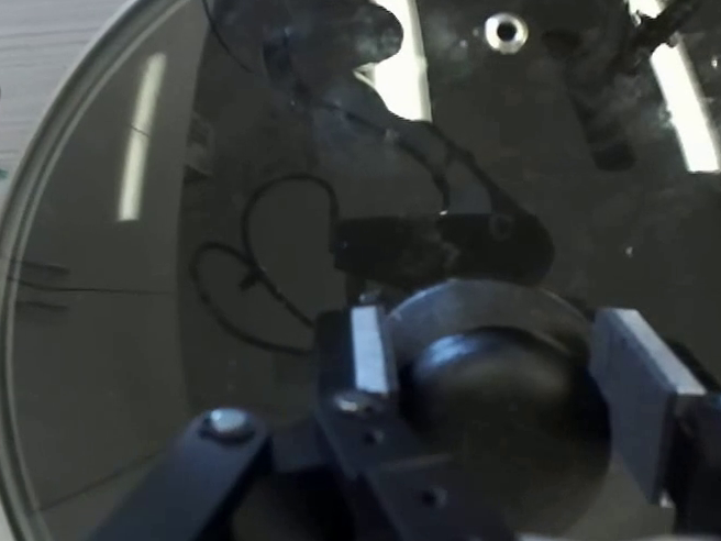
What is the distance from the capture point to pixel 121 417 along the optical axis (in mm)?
211

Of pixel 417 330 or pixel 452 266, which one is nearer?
pixel 417 330

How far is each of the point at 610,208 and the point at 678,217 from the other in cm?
1.7

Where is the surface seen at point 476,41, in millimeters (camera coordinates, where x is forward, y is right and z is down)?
(194, 28, -55)

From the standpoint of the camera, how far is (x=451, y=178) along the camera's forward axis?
0.651 feet

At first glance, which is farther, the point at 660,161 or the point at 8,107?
the point at 8,107

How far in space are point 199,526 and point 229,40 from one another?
133 mm

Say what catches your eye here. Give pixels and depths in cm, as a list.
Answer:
- lid [507, 195]: 19.9 cm

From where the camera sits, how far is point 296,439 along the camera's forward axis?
125 millimetres

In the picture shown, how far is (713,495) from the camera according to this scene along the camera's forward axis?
11.1 cm

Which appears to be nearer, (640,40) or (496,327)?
(496,327)

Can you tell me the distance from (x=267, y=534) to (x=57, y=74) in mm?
243

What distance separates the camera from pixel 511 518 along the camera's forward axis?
162 millimetres

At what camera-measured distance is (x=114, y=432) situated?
21.2 centimetres

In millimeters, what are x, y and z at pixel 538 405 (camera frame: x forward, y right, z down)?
(160, 35, 27)

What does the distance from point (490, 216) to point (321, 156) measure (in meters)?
0.044

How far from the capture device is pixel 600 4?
0.631 ft

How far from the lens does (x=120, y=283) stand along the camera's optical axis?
0.207 meters
